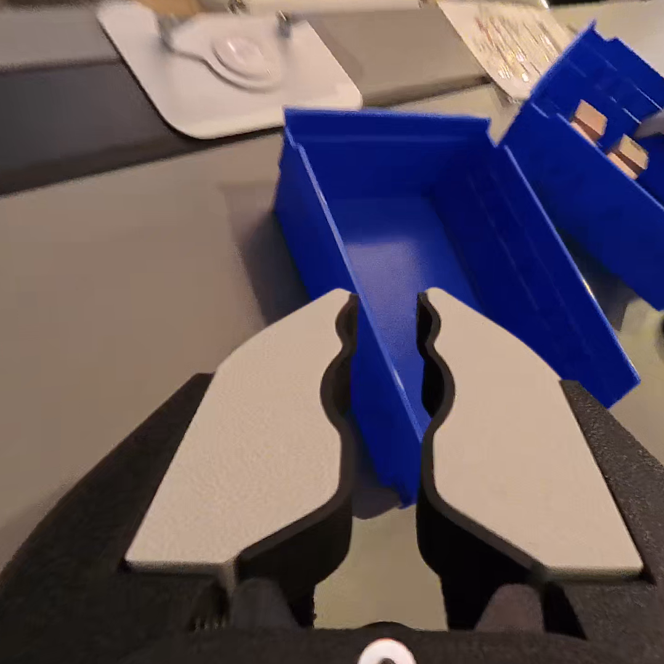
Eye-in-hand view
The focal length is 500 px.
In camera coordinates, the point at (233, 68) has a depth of 502 millimetres.
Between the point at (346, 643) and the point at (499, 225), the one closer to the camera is the point at (346, 643).
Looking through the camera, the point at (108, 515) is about 73 millimetres away.
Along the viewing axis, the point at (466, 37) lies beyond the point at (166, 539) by 635 millimetres.
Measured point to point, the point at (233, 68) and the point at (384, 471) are 411 millimetres apart.
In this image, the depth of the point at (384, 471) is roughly 366 millimetres.
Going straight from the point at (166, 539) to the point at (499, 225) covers 452 millimetres.
